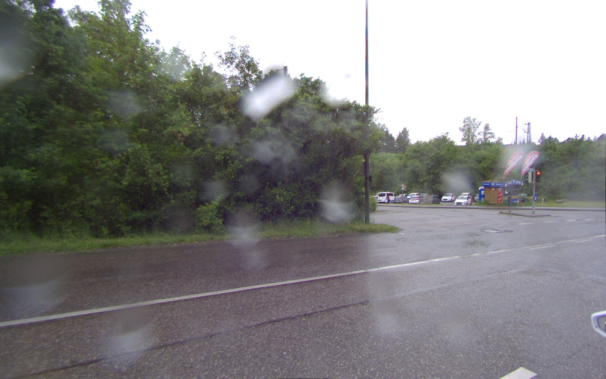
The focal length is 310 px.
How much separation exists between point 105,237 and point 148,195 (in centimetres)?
171

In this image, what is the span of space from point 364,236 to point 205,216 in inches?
196

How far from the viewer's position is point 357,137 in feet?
41.7

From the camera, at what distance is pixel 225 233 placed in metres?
9.61

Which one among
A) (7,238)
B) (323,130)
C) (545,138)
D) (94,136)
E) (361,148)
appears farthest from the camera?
(545,138)

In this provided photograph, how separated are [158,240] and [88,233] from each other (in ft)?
7.35

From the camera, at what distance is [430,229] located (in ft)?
41.9

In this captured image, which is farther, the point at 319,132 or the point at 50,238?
the point at 319,132

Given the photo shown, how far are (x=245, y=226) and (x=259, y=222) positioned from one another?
0.66 m

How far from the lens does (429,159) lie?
216 ft

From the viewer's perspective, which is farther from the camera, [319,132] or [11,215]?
[319,132]

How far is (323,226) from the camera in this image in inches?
440

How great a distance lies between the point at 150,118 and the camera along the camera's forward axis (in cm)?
1030

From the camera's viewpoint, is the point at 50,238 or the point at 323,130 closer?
the point at 50,238

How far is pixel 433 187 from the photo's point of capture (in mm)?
63573

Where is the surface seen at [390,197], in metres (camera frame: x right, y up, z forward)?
(14.98, -1.02, 54.84)

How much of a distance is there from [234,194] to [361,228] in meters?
4.81

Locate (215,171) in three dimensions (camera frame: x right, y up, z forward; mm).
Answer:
(-2874, 627, 9887)

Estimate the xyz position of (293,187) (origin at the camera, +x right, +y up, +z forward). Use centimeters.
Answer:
(-48, 15, 1211)

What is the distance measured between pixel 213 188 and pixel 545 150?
63207mm

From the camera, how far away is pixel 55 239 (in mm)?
7917

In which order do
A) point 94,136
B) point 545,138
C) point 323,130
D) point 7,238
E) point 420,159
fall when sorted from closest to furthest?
1. point 7,238
2. point 94,136
3. point 323,130
4. point 545,138
5. point 420,159

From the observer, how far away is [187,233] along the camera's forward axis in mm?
9311
